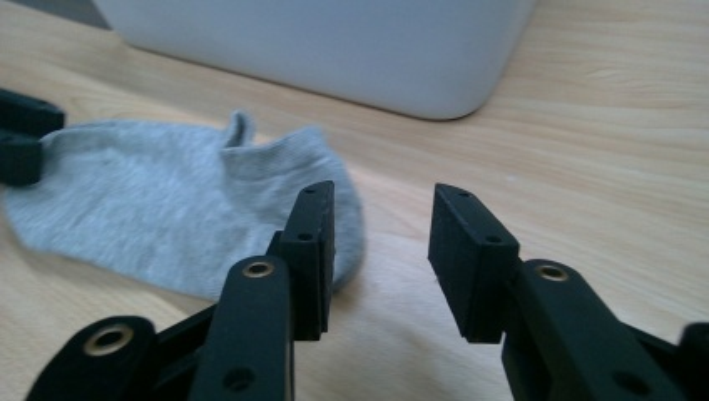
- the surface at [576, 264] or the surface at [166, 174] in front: surface at [576, 264]
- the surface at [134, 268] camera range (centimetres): 14.8
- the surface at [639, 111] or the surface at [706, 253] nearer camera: surface at [706, 253]
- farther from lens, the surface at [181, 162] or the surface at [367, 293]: surface at [181, 162]
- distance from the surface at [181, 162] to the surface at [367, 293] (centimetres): 10.9
